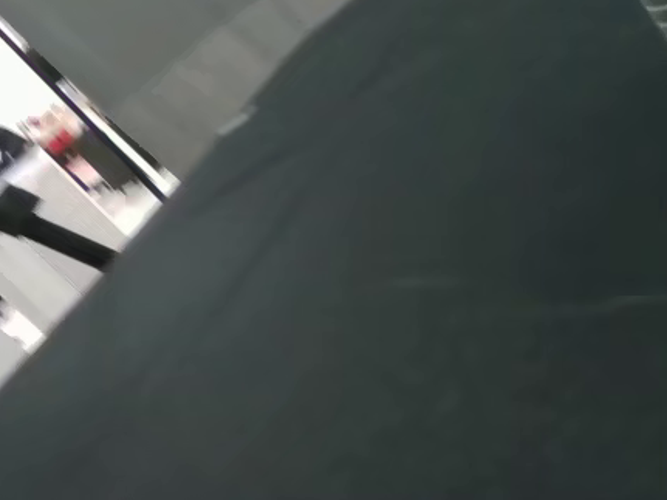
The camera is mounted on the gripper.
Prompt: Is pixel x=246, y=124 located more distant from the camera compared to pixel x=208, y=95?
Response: Nope

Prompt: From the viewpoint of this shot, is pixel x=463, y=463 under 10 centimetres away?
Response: Nope

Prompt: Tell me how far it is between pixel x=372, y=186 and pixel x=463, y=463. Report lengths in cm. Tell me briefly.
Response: It comes to 20.3 centimetres.

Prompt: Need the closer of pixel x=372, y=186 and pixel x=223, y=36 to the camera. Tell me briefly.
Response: Pixel x=372, y=186 is closest.

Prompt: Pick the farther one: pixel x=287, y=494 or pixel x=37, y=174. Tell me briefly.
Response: Pixel x=37, y=174.

